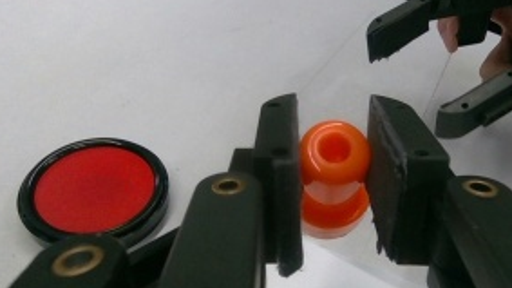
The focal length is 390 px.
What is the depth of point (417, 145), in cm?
8.6
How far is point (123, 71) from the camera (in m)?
0.278
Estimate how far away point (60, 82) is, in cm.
25.8
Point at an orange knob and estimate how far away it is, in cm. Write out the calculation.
Pixel: (333, 144)
Endpoints: (335, 122), (335, 236)
Size in the image = 236 - 122 = 114 px
Actual size ~ 3.3 cm
Depth = focal length * actual size / size in the image = 390 * 3.3 / 114 = 11.3 cm
